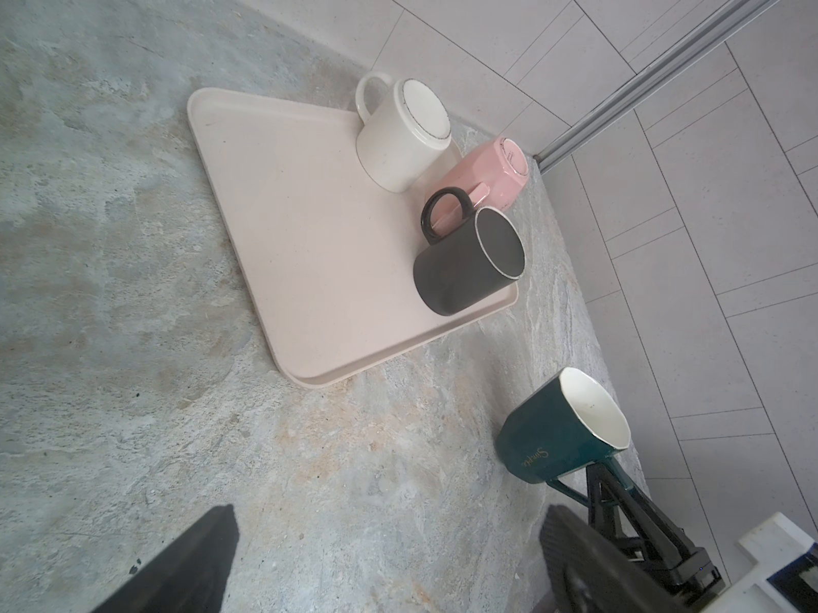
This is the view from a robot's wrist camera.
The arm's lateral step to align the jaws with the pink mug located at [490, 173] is 10.9 cm to the right.
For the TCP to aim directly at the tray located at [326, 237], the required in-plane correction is 6.6 cm to the left and 0.4 cm up.
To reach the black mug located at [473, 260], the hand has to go right.
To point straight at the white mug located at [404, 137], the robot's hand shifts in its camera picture up.
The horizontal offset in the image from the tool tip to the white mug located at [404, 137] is 1.3 cm to the right.
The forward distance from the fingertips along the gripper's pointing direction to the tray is 27.8 cm.
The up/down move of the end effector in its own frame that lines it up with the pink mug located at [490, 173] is 5.4 cm up.
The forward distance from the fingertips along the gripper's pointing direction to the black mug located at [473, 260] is 26.3 cm.
